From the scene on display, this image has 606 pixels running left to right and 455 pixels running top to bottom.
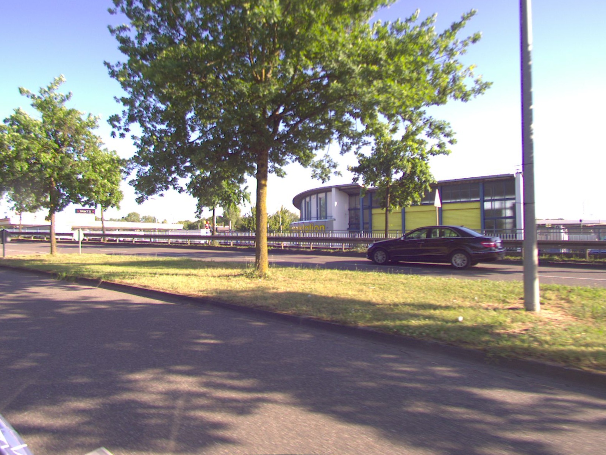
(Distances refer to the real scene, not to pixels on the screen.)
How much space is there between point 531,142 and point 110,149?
19.7 m

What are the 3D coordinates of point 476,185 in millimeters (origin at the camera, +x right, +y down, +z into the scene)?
(13457, -3166, 29873)

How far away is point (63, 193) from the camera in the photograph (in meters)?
15.2

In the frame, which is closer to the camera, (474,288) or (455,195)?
(474,288)

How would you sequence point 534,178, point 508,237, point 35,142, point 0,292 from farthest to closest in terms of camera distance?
point 35,142
point 508,237
point 0,292
point 534,178

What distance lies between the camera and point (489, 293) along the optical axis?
7377 millimetres

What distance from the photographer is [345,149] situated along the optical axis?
8762mm

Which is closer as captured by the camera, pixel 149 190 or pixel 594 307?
pixel 594 307

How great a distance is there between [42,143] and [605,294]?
63.6 feet

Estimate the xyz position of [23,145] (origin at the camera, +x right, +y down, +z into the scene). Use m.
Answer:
(-11.27, -3.23, 14.77)

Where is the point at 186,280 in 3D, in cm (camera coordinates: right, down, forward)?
(-286, 125, 911)

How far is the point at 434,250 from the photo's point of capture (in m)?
13.3

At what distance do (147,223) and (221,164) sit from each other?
64.5 metres

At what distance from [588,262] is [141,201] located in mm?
14811

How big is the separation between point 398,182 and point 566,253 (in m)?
7.64

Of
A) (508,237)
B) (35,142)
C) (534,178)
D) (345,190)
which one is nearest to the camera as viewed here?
(534,178)

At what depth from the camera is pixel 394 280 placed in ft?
30.0

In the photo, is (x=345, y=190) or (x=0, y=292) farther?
(x=345, y=190)

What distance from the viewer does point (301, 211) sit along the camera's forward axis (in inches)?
1565

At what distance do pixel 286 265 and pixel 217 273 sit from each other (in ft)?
7.85

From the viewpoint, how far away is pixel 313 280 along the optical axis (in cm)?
928

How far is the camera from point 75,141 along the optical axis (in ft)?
57.2

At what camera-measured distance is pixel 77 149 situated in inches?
646
